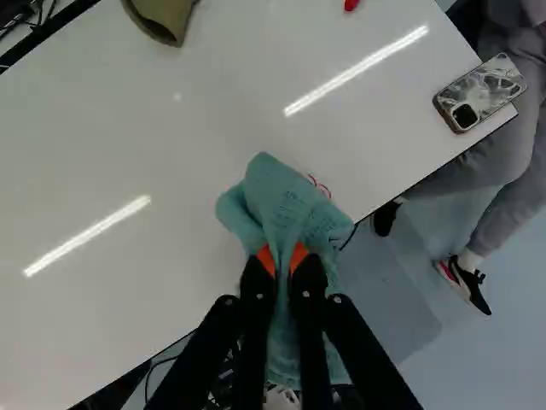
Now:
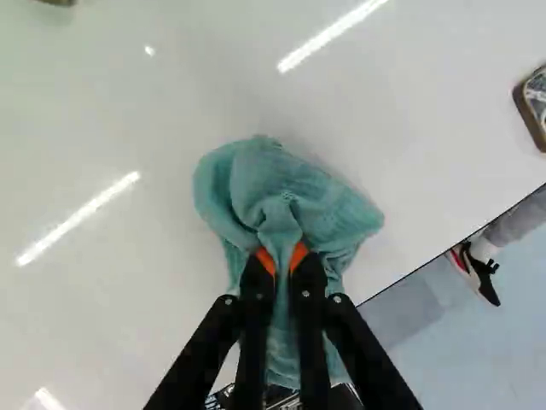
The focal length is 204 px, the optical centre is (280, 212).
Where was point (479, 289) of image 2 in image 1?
[470, 299]
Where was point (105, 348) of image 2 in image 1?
[167, 259]
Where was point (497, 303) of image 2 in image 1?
[488, 312]
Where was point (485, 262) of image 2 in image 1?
[472, 272]
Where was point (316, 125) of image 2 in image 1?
[317, 116]
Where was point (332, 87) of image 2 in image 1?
[326, 96]
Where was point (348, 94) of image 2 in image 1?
[335, 100]
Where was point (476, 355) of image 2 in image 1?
[479, 377]
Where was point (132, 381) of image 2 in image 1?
[182, 287]
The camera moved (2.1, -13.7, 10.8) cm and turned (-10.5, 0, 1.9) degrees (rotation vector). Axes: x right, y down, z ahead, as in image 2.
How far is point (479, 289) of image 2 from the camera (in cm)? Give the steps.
In image 1: (470, 299)
Lens distortion: small
Corrected for the turn = (470, 299) rotated by (10.5, 0, -1.9) degrees = (462, 252)
Disparity in y = 252 - 289 = -37 px
Pixels from centre = 252 - 212 = 40 px
Depth = (focal length * move down - pixels from centre * move ahead) / disparity = (204 * (-13.7) - 40 * 10.8) / (-37) = (-2794.8 - 432) / (-37) = -3226.8 / (-37) = 87.2 cm
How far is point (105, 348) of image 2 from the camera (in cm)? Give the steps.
In image 1: (167, 259)
Lens distortion: small
Corrected for the turn = (167, 259) rotated by (10.5, 0, -1.9) degrees = (171, 224)
Disparity in y = 224 - 348 = -124 px
Pixels from centre = 224 - 212 = 12 px
Depth = (focal length * move down - pixels from centre * move ahead) / disparity = (204 * (-13.7) - 12 * 10.8) / (-124) = (-2794.8 - 129.6) / (-124) = -2924.4 / (-124) = 23.6 cm
